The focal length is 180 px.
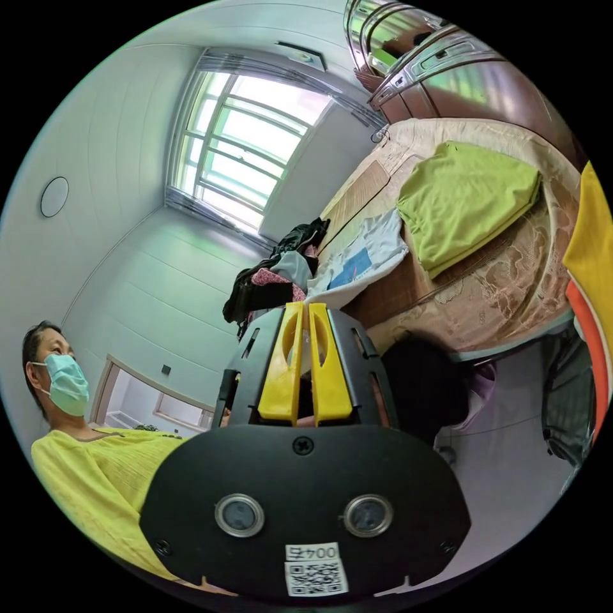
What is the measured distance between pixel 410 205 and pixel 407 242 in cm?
11.2

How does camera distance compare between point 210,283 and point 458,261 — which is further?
point 210,283

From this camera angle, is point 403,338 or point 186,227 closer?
point 403,338

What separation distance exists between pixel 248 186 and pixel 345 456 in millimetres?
3335

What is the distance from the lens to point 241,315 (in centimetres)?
129.5

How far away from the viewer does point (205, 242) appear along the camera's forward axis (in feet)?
8.956

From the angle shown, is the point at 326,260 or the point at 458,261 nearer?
the point at 458,261

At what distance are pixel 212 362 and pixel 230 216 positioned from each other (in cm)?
253.8

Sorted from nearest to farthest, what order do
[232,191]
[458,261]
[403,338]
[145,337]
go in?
[458,261], [403,338], [145,337], [232,191]

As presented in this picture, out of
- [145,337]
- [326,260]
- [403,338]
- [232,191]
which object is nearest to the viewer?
[403,338]

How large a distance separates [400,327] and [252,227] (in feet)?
10.956

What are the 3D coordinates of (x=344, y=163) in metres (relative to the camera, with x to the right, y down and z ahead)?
(0.514, -1.903, 1.834)

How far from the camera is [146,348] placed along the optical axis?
1.772 m

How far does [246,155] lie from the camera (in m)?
1.984

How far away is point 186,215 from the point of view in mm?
2704

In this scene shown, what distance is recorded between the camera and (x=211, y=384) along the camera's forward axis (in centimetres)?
207.2

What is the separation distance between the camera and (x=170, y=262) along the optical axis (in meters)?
2.301

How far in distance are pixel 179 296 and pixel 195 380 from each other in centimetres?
121.5

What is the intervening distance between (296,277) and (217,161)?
2.810 m

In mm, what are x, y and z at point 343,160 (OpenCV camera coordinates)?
(494, -1932, 1803)

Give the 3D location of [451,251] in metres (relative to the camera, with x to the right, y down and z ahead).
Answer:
(0.276, -0.109, 0.258)

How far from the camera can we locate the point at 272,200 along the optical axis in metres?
2.510

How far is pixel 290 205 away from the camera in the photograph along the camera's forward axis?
8.290 feet
